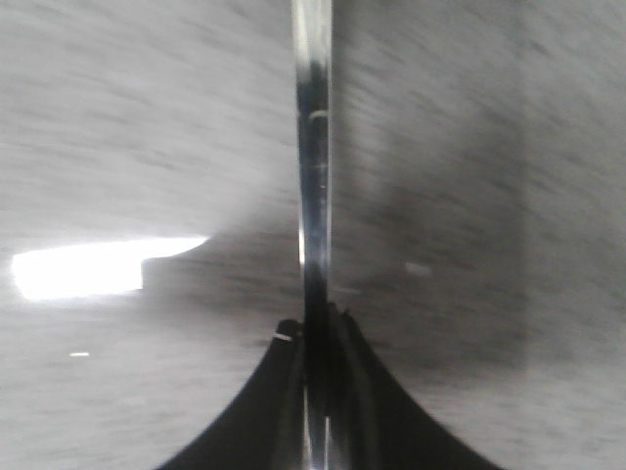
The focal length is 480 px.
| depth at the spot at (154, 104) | 121 mm |
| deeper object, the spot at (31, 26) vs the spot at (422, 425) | the spot at (31, 26) |
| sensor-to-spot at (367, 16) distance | 117 mm |
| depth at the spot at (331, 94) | 115 mm |
